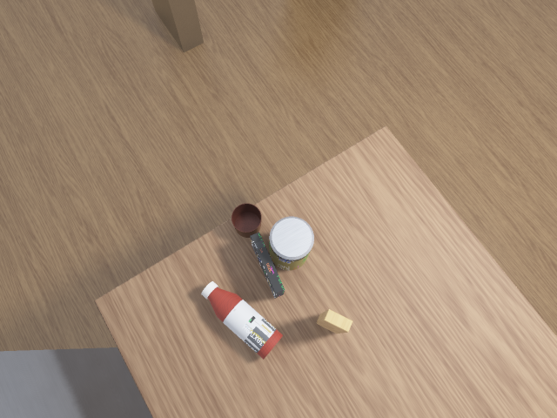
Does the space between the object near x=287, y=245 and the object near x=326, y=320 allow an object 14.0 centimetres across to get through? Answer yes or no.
No
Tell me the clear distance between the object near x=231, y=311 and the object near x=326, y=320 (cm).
6.3 centimetres
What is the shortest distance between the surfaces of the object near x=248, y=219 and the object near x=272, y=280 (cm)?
1.4 centimetres
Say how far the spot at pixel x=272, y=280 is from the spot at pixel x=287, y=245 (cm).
6.6 centimetres
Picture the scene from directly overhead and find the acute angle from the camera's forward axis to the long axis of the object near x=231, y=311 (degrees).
53°
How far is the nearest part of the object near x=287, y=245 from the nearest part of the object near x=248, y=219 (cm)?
3.0 centimetres
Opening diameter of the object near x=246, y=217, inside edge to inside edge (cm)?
5.3 centimetres
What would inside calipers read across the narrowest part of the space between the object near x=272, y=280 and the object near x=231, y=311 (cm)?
4.0 centimetres
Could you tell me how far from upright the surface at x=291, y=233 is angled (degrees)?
90°
